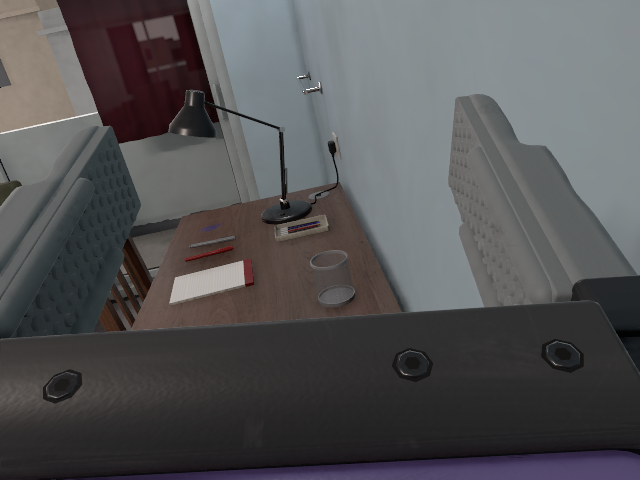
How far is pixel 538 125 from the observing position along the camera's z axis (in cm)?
32.9

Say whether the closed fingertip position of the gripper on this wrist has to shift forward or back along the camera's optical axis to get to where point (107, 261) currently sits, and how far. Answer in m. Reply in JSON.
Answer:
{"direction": "back", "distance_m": 0.018}

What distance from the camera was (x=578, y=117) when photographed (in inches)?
11.12

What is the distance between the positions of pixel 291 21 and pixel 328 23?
1.440 m

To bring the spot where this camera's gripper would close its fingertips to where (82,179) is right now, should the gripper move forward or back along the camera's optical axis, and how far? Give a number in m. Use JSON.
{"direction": "back", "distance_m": 0.028}

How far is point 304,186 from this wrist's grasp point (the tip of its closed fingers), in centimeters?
281.7

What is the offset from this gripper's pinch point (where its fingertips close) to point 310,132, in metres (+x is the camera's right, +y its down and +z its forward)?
(-0.043, -0.567, 2.689)

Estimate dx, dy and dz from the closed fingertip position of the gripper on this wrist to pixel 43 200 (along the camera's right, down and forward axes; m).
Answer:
(-0.052, 0.016, -0.036)

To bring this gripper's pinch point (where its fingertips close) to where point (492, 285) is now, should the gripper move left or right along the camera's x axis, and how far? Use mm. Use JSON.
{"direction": "right", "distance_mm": 48}

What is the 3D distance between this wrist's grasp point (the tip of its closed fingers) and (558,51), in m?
0.213

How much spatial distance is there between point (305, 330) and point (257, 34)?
2.788 m

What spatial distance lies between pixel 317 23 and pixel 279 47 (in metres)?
1.150

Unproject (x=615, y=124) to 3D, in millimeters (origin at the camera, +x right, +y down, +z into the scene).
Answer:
(145, -56, 252)

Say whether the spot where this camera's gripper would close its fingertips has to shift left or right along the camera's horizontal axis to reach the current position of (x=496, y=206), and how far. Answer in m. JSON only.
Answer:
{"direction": "right", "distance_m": 0.045}

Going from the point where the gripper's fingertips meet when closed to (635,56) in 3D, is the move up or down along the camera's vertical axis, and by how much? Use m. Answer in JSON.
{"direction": "up", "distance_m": 0.056}

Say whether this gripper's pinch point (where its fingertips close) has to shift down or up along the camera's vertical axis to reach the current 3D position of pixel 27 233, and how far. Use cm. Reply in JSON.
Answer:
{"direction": "down", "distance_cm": 2.4}

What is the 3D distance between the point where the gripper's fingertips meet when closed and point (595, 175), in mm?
204

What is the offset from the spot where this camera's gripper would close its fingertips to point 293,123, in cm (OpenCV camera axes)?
(-13.5, -61.1, 266.1)

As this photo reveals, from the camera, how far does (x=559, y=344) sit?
6.2 centimetres

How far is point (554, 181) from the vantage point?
10.5 cm
